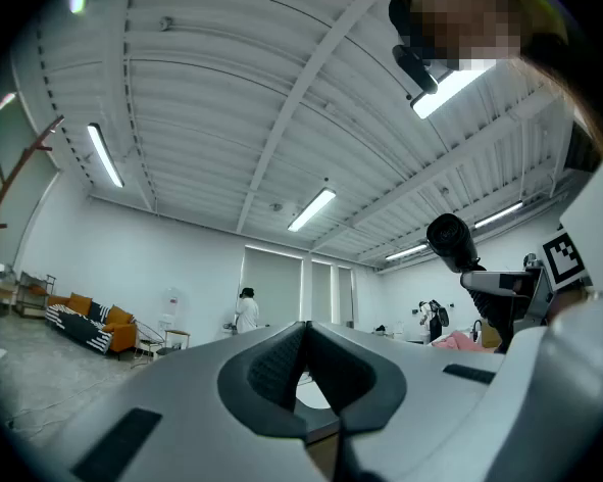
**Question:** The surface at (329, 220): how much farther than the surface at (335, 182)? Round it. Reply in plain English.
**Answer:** The surface at (329, 220) is 3 feet farther back.

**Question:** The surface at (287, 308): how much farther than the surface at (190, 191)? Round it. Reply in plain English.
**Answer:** The surface at (287, 308) is 4 feet farther back.

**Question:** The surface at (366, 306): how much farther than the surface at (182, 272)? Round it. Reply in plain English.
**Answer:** The surface at (366, 306) is 7 feet farther back.

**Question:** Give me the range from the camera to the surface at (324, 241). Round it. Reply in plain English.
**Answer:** I'd say 14 feet.

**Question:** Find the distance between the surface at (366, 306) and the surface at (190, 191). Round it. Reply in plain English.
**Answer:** That's roughly 20 feet.

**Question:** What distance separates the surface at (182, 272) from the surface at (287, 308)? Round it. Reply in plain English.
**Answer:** I get 9 feet.

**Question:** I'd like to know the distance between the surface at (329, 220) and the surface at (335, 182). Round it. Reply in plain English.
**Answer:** Around 4 feet.

